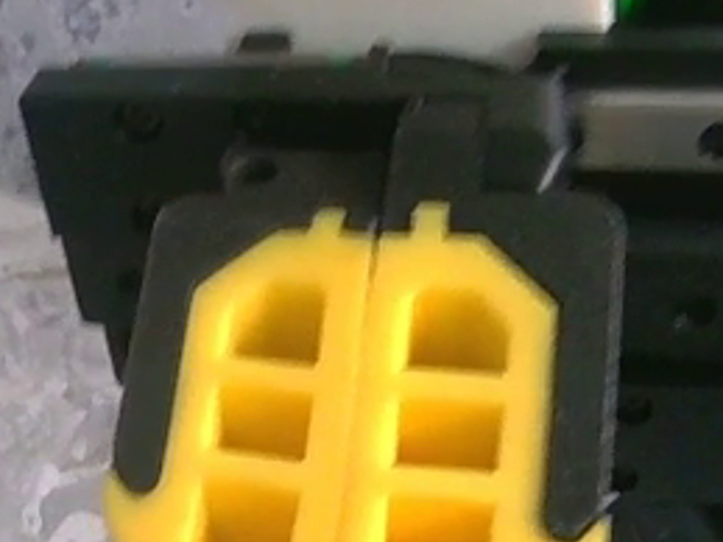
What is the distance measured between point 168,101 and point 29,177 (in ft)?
2.055

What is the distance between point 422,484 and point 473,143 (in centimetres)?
4.3

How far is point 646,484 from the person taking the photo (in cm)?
17.0

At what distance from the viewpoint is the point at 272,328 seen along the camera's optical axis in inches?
4.94

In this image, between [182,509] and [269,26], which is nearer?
[182,509]

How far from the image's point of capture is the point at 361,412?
11.4 cm

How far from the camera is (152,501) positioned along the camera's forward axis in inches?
4.35

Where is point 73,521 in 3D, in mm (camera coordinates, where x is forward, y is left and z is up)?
(471, 128, -111)

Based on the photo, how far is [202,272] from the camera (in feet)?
0.411

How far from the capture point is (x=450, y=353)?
12.5 cm

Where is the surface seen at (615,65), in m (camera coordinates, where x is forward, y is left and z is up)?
(0.147, -0.031, 0.025)

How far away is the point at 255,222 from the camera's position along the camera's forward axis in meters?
0.129

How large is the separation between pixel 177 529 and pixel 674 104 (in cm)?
8.3

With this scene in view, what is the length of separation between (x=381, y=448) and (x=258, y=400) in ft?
0.048

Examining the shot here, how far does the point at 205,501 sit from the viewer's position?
11.2 cm

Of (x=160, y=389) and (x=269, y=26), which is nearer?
(x=160, y=389)

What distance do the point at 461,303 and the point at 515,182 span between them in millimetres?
18

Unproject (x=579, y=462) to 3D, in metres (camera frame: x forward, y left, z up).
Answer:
(0.111, -0.021, -0.019)

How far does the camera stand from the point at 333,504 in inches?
4.30

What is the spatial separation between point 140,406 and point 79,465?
40.6 centimetres

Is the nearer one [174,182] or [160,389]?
[160,389]
